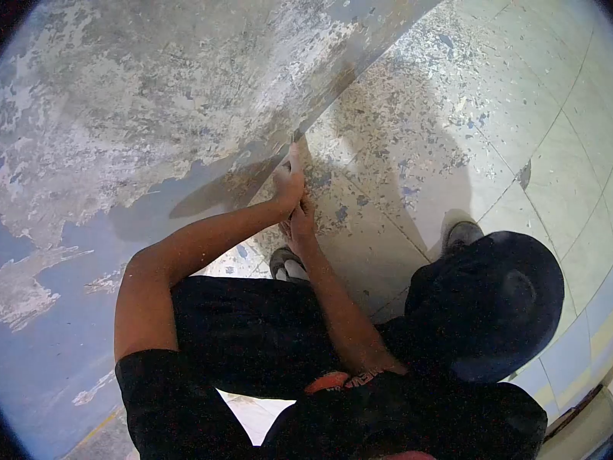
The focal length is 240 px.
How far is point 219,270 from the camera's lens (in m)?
0.680

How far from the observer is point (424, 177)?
45.5 cm

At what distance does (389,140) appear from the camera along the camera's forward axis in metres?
0.461

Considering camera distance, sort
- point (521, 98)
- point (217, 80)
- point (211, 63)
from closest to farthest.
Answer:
point (211, 63), point (217, 80), point (521, 98)

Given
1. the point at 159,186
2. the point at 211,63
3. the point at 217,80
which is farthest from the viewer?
the point at 159,186

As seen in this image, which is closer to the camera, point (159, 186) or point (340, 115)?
point (159, 186)

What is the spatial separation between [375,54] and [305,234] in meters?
0.428

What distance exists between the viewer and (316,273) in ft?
1.435

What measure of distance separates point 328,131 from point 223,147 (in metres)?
0.262

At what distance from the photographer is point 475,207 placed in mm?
428

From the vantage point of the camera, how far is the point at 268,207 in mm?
353

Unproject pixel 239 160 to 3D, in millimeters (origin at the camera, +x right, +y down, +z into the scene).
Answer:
(-122, -124, 400)

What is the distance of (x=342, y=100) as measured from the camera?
0.473 m

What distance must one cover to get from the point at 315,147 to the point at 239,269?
395 millimetres

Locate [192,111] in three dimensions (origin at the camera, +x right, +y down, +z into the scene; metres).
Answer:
(-0.131, -0.135, 0.223)

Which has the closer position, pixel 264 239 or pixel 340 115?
pixel 340 115

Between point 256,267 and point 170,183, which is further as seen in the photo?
point 256,267

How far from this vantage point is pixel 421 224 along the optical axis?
1.560 ft

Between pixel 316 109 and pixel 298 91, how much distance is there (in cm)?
11.7

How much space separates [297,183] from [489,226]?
44.2 centimetres

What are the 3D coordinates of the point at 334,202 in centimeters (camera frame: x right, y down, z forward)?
(6.3, -6.2, 53.0)

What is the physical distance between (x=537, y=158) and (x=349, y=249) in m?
0.548

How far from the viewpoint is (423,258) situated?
489 millimetres
